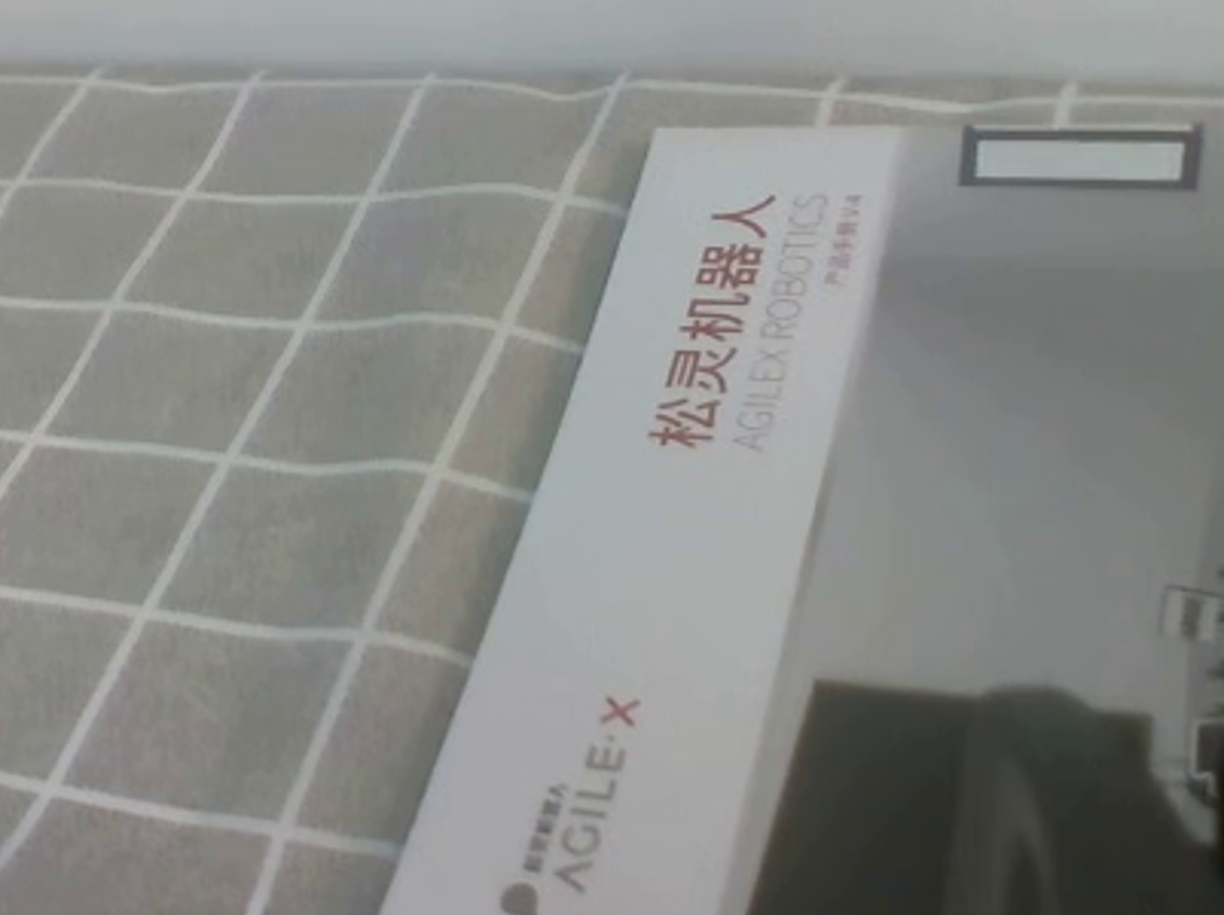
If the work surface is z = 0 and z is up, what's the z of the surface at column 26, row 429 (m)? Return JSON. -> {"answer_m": 0.000}
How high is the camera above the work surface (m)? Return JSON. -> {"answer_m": 0.251}
